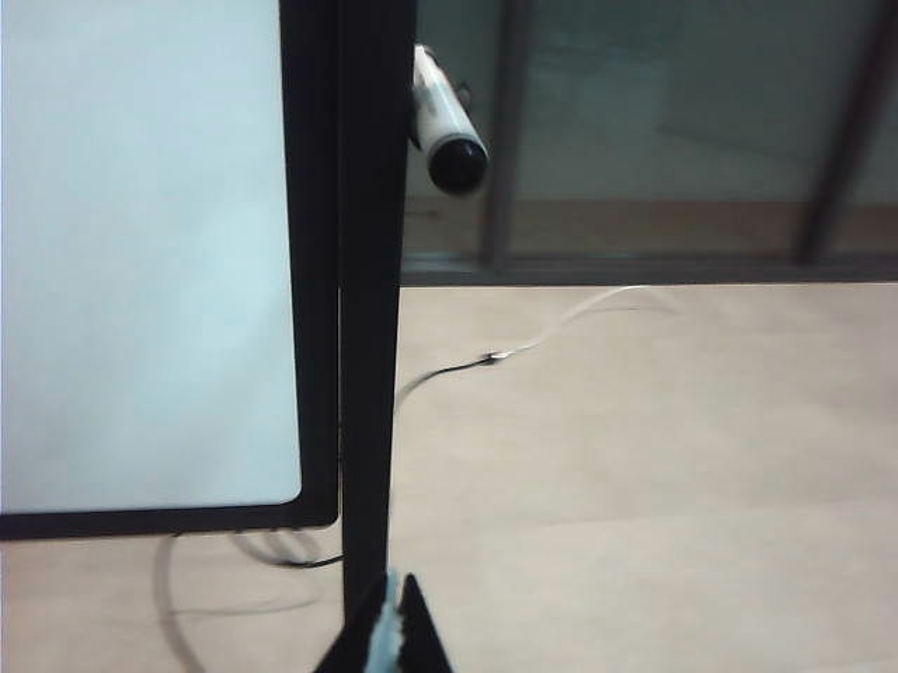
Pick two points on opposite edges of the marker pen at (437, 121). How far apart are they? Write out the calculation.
Actual size: about 1.7 cm
Edge pixels: (409, 137), (465, 107)
Size in pixels = sqrt((465 - 409)^2 + (137 - 107)^2) = 64 px
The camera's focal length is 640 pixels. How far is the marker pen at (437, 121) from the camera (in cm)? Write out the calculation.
Depth = focal length * actual size / size in pixels = 640 * 1.7 / 64 = 17.0 cm
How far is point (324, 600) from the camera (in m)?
1.014
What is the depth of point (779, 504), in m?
1.294
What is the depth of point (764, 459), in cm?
141.0
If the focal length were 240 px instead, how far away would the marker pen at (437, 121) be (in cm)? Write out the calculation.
Depth = focal length * actual size / size in pixels = 240 * 1.7 / 64 = 6.4 cm
